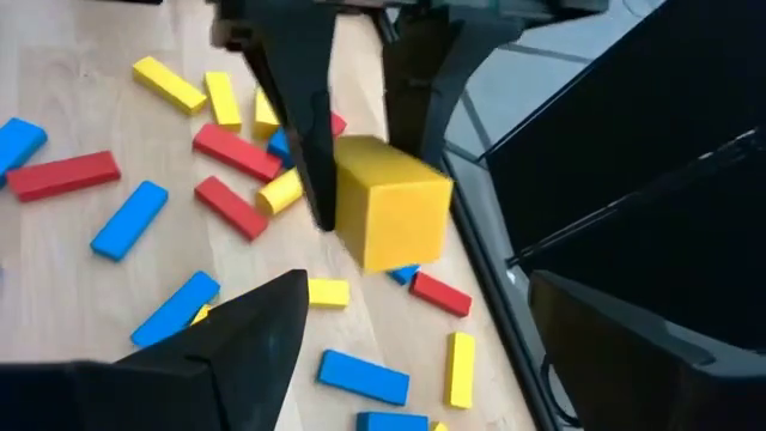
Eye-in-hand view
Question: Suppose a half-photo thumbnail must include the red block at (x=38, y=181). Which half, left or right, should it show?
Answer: left

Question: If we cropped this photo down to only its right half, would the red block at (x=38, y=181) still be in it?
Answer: no

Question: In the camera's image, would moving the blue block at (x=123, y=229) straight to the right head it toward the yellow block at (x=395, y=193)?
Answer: yes

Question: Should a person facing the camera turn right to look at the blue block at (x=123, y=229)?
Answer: yes

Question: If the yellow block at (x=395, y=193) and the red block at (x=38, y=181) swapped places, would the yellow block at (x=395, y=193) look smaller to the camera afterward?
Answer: yes

